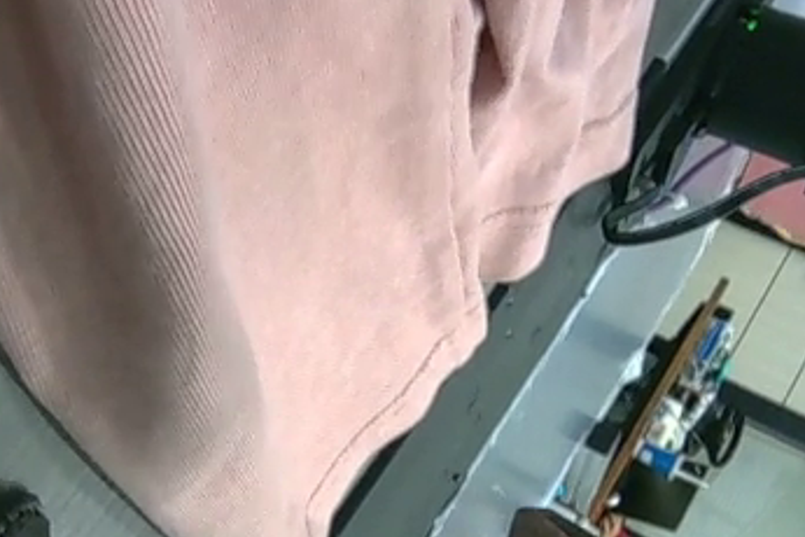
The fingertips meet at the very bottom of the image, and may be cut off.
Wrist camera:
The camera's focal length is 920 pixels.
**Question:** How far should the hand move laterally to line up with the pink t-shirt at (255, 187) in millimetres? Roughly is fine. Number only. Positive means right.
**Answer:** -4

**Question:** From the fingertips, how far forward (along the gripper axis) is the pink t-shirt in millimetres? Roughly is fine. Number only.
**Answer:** 35

